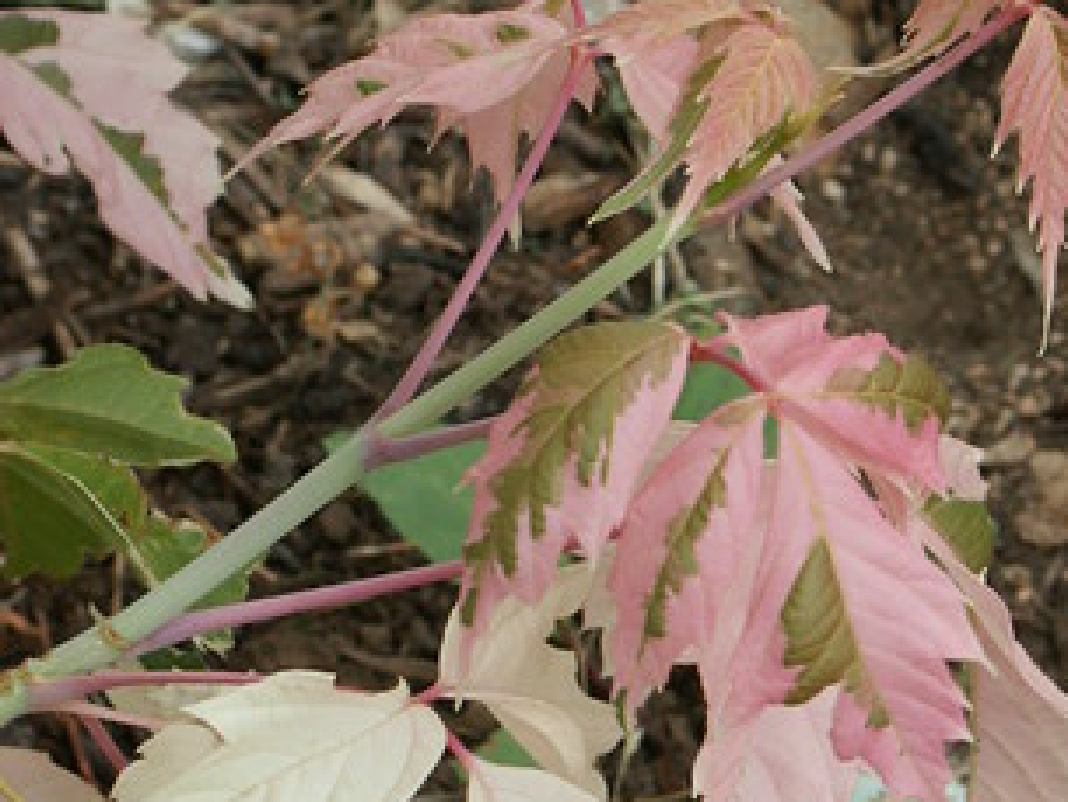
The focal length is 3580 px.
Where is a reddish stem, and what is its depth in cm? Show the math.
Position in the image: (484, 250)
Edge pixels: (383, 422), (576, 1)
Size in the image = √((576 − 383)² + (422 − 1)²) = 463 px
Physical size ≈ 8.1 cm
Distance from the camera = focal length × physical size ÷ size in the image = 3580 × 8.1 ÷ 463 = 62.6 cm
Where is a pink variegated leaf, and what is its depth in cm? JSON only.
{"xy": [873, 625], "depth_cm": 55.3}
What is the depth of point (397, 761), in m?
0.579
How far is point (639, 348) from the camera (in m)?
0.563
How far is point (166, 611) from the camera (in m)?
0.615
